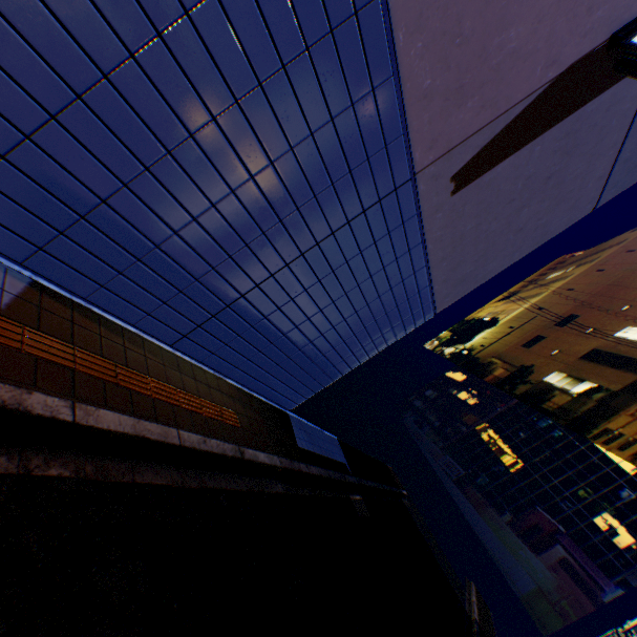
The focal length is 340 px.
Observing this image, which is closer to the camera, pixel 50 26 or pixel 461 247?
pixel 50 26

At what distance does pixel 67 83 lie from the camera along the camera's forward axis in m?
2.67

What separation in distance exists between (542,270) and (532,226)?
49.8 m

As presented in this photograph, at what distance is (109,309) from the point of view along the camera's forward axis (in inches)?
168

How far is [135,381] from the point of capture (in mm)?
4001

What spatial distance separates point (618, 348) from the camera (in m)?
25.1

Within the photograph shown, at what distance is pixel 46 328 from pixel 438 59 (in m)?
5.14

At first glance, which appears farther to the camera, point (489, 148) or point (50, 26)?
point (489, 148)

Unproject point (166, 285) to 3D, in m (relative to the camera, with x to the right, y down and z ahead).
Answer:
(-2.01, -0.43, 4.40)

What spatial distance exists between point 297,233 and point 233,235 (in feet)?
3.02

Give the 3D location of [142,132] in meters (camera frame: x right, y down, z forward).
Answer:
(-1.64, -1.73, 3.12)

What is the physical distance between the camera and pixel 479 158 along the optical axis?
5.34 metres

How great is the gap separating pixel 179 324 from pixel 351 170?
3.26m

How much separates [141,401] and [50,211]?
7.13ft

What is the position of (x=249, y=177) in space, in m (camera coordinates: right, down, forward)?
(-0.80, -1.62, 3.88)

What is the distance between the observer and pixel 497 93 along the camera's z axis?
4.63m

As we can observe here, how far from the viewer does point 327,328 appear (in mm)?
6815

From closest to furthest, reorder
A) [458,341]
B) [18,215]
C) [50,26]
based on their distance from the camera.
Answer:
[50,26] < [18,215] < [458,341]

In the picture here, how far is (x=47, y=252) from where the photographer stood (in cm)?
347

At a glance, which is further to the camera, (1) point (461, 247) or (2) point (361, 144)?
(1) point (461, 247)

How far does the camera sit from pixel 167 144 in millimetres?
3276

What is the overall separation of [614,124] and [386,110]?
5172mm

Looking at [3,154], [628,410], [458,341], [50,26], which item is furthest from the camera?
[458,341]
